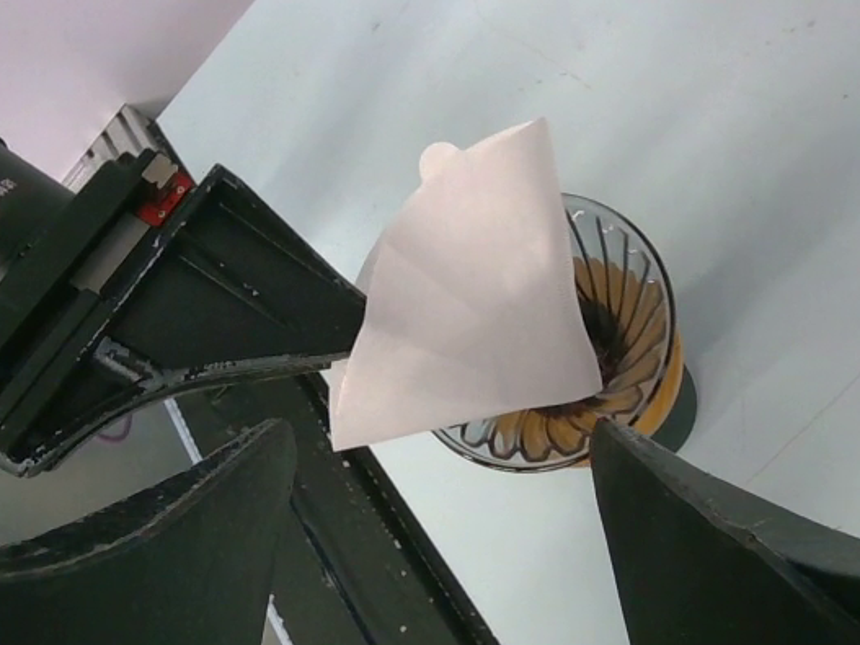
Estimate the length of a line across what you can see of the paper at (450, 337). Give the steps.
Real size ≈ 8.7 cm
Endpoints: (419, 186), (468, 420)
Size in the image = sqrt((468 - 419)^2 + (420 - 186)^2) = 239 px
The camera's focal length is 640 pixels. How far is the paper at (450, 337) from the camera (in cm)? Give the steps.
Depth = focal length * real size / size in the image = 640 * 8.7 / 239 = 23.3 cm
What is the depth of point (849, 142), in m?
0.392
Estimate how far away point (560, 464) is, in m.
0.228
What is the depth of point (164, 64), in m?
0.729
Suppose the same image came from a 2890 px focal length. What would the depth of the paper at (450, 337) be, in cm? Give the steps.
Depth = focal length * real size / size in the image = 2890 * 8.7 / 239 = 105.2 cm
